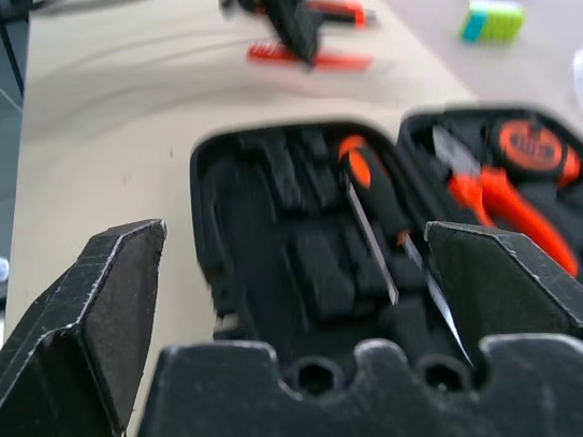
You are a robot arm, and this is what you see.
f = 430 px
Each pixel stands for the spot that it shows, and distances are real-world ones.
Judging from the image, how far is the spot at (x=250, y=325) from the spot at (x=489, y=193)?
0.180 m
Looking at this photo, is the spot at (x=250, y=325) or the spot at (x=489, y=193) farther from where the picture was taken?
the spot at (x=489, y=193)
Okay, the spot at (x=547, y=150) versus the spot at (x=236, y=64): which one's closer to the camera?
the spot at (x=547, y=150)
